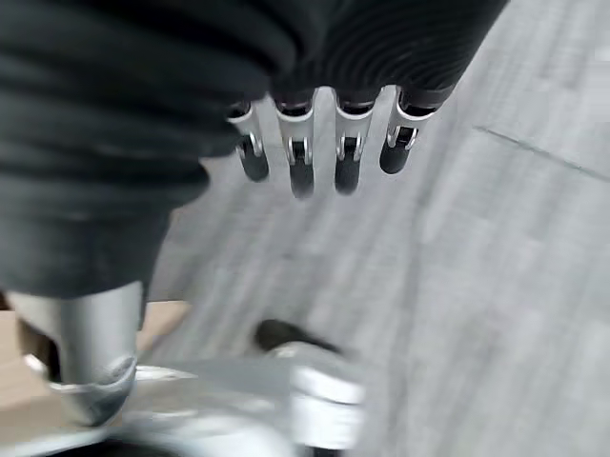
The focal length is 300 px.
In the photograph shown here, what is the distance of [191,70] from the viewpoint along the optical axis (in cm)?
5.1

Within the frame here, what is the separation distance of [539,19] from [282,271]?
767mm

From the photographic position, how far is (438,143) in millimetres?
618

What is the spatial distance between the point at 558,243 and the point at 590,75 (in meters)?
0.368

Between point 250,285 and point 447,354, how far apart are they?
405mm

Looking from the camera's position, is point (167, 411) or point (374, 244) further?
point (374, 244)

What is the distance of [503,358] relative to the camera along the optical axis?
57.7 cm

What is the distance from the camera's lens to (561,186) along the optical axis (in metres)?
0.601

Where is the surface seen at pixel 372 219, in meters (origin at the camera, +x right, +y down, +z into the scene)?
(0.167, -0.046, 0.610)

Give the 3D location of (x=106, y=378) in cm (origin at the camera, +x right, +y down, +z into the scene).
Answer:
(-4.5, 3.4, 7.5)

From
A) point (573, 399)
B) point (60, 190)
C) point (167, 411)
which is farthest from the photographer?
point (573, 399)

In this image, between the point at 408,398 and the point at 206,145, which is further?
the point at 408,398

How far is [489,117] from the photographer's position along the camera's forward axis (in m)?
0.619

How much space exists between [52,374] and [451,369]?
2.171ft

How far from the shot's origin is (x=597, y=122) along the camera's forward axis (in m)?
0.609

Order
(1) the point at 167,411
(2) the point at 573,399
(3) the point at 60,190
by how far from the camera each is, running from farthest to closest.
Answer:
(2) the point at 573,399 > (1) the point at 167,411 > (3) the point at 60,190

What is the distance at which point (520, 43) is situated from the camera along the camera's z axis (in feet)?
2.065

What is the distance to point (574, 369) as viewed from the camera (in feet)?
1.870

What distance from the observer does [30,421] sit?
0.143 meters

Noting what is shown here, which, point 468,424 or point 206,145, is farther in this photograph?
point 468,424

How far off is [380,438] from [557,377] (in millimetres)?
356

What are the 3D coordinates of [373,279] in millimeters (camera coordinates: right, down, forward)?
(166, 74, 599)

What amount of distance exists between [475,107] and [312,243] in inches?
17.21
